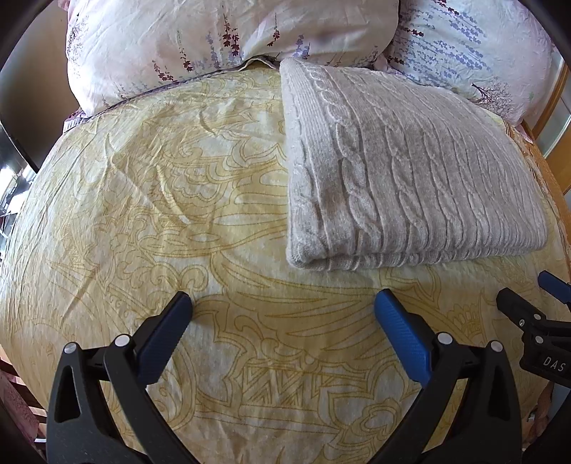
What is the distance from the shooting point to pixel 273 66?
247 millimetres

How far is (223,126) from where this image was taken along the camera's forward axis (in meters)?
0.18

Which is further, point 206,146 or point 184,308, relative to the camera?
point 206,146

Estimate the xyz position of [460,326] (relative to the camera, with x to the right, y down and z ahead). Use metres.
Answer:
(0.117, 0.061, 0.100)

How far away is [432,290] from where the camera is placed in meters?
0.11

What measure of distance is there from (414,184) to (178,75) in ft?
1.03

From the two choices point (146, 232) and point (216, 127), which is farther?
point (216, 127)

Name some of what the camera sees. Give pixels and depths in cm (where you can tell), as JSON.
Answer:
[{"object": "bed", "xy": [161, 200], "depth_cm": 14.5}, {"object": "grey cable-knit sweater", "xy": [403, 171]}, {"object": "pillows", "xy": [221, 39]}]

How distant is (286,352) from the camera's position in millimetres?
101

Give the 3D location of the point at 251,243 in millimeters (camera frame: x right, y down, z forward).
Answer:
(-19, 6, 128)

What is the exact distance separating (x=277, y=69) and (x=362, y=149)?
0.24m

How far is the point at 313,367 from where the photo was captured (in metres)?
0.10

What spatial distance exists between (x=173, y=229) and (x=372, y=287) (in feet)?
0.42

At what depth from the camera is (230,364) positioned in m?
0.10

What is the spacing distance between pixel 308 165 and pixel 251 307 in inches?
3.13

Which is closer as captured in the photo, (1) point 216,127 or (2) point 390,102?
(2) point 390,102

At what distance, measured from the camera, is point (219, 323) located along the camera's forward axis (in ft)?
0.35

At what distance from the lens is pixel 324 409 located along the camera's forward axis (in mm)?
85
